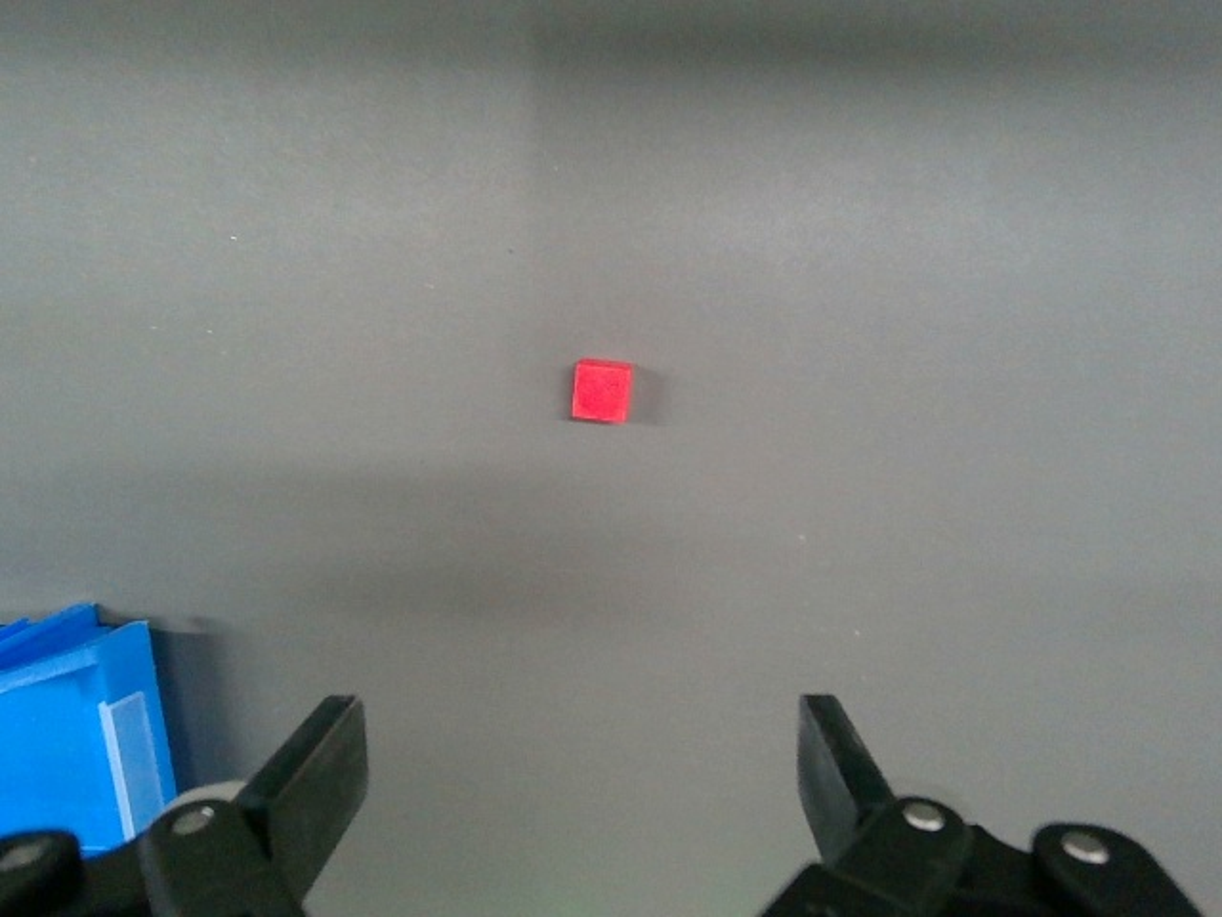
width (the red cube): 3.9 cm
